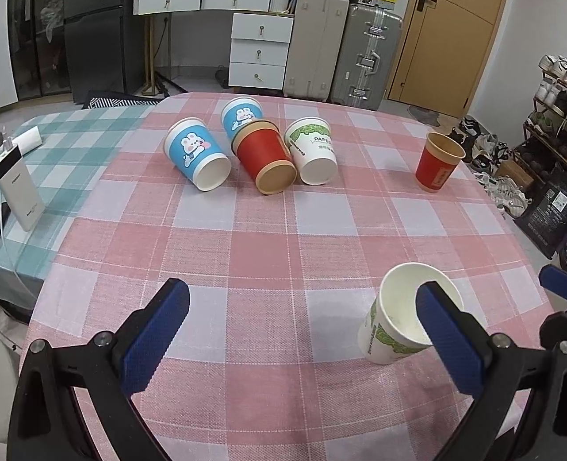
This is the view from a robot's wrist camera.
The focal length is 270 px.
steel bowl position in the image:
steel bowl not found
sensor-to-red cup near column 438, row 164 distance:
37 cm
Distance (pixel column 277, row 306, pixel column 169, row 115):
45 cm
